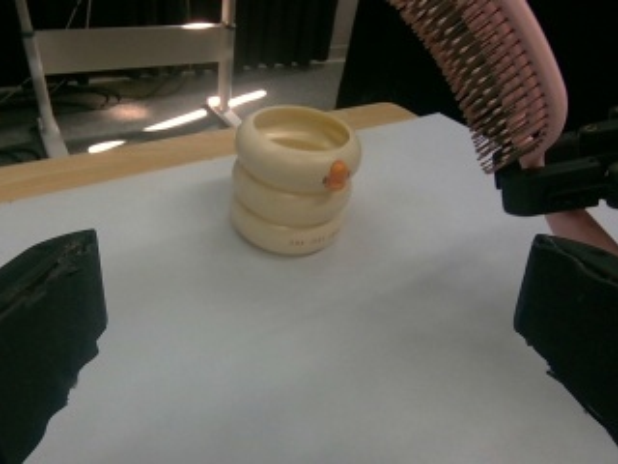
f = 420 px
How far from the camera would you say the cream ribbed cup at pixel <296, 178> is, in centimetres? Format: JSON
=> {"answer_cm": 30.9}
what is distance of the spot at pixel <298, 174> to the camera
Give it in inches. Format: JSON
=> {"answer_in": 12.1}
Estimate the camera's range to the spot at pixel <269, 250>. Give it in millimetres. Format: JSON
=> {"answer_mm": 355}
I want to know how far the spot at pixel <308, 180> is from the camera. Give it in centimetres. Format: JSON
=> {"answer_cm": 31.0}
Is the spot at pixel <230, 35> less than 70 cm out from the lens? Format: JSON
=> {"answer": false}
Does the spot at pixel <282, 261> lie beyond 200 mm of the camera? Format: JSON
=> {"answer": true}
